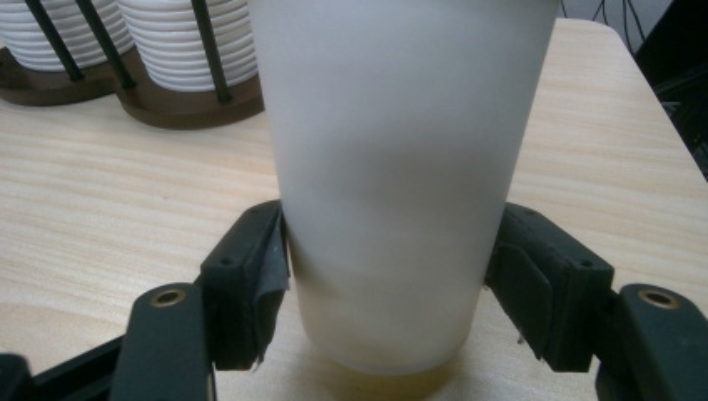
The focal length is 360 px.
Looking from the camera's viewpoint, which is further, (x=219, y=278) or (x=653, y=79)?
(x=653, y=79)

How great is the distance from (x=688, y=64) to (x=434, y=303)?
125.1 cm

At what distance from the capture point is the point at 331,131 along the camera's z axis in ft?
0.201

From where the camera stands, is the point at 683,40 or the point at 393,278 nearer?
the point at 393,278

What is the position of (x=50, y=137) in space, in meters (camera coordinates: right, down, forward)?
(-0.169, -0.035, 0.201)

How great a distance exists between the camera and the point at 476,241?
0.248ft

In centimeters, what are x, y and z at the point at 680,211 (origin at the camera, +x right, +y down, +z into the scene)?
(13.7, 0.5, 15.1)

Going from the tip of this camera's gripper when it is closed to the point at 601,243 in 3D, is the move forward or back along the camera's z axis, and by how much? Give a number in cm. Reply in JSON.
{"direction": "forward", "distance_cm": 2.9}

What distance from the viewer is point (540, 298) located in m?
0.073

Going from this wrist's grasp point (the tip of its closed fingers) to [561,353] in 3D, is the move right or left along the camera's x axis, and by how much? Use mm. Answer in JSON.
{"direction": "right", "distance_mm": 31}

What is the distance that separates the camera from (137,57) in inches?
9.39

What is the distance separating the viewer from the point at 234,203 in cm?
16.3

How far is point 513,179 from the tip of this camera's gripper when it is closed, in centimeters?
8.6

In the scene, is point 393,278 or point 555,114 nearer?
point 393,278

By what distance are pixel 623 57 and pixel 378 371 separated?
0.274 metres

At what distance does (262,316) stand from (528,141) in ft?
0.541

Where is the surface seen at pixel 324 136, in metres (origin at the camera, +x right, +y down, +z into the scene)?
(-0.005, -0.011, 0.062)

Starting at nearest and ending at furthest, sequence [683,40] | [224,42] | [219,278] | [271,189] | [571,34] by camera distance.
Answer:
1. [219,278]
2. [271,189]
3. [224,42]
4. [571,34]
5. [683,40]

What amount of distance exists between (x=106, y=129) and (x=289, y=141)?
0.623 feet

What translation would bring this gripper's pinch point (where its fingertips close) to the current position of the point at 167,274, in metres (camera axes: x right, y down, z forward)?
(-0.080, 0.022, 0.026)

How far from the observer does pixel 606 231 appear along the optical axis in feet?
0.476

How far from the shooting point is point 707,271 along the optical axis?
0.433ft

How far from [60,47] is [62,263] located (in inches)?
5.51

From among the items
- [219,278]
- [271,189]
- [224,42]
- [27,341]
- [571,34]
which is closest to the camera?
[219,278]

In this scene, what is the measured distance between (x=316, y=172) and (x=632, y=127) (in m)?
0.200

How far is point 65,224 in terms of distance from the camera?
157 millimetres

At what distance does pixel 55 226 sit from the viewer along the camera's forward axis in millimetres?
156
